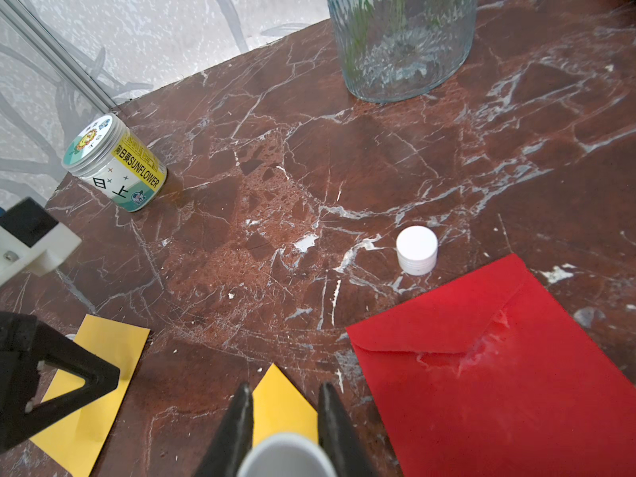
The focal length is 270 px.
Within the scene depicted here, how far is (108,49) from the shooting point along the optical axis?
503 millimetres

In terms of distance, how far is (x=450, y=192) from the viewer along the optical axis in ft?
0.706

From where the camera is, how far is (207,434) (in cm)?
17.6

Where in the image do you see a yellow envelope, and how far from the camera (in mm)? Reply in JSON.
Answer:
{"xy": [294, 412], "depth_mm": 168}

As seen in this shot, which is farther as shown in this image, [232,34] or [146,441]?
[232,34]

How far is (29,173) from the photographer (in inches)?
18.16

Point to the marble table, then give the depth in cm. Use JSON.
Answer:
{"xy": [324, 165], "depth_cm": 26.9}

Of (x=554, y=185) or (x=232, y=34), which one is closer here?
(x=554, y=185)

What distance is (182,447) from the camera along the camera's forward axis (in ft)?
0.578

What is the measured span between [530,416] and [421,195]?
138 mm

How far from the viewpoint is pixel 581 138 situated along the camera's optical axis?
0.207 metres

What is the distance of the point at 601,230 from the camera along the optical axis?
0.176 m

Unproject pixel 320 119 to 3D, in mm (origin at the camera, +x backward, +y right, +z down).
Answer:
(-305, 1, -124)

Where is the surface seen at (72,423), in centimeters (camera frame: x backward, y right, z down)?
(-20.7, -21.6, 15.1)

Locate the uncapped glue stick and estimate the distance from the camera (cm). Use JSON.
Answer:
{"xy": [284, 455], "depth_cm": 6.7}

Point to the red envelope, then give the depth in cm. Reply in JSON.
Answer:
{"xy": [510, 391], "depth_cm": 14.7}

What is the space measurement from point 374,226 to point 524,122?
0.133 m

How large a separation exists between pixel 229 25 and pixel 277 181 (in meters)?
0.369

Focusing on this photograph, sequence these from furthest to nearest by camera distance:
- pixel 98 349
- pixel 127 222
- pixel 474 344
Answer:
pixel 127 222 → pixel 98 349 → pixel 474 344

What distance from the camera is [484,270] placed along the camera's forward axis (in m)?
0.179

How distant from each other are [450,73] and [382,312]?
223mm
